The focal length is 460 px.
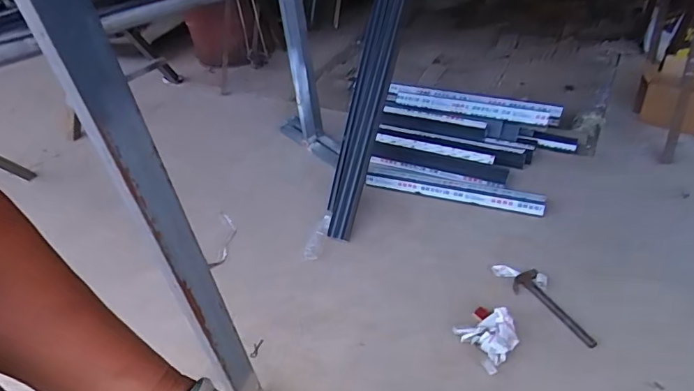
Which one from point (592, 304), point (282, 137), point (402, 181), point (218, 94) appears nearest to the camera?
point (592, 304)

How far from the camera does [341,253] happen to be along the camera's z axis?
1641 mm

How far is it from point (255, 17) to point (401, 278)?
5.911 feet

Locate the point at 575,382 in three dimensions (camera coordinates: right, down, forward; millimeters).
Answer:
(611, 499, 1229)

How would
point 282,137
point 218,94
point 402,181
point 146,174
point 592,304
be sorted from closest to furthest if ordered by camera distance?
1. point 146,174
2. point 592,304
3. point 402,181
4. point 282,137
5. point 218,94

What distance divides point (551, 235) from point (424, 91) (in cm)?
89.2

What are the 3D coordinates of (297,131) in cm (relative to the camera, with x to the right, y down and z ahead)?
(-23.5, -30.5, 219.3)

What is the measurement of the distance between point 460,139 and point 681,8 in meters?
1.23

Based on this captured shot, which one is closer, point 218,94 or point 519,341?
point 519,341

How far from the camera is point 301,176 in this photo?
2.03 m

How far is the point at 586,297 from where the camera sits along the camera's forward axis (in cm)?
141.2

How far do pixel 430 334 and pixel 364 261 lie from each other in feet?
1.15

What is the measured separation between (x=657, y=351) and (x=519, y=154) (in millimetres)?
881

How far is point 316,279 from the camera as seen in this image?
1.57 meters

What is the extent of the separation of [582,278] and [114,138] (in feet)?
4.53

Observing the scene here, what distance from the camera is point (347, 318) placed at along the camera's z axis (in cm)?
144.5

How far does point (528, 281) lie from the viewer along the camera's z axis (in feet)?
4.83

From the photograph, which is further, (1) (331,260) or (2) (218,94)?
(2) (218,94)

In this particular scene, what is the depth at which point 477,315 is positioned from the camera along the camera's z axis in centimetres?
137.2

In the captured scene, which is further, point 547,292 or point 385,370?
point 547,292

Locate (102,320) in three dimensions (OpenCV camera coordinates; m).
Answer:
(-0.156, 0.080, 0.293)

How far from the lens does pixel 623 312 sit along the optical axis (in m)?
1.35

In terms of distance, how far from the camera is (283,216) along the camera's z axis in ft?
6.01
